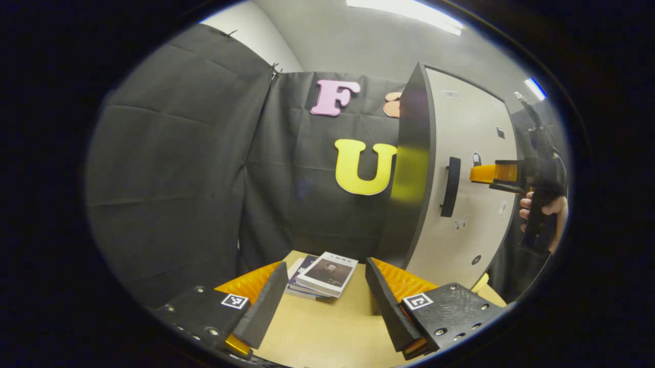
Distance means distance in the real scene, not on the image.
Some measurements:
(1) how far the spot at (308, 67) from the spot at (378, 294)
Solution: roughly 2565 mm
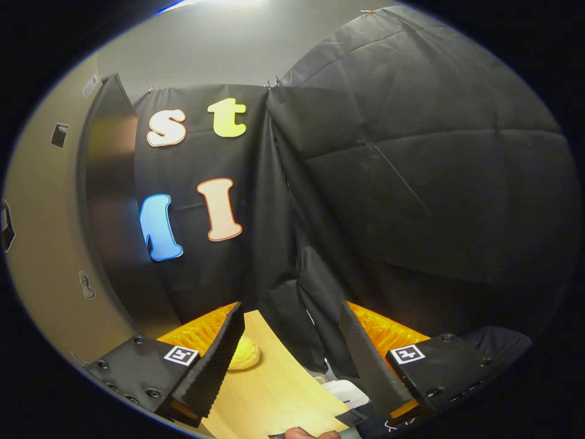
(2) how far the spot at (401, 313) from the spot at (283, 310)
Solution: roughly 645 mm
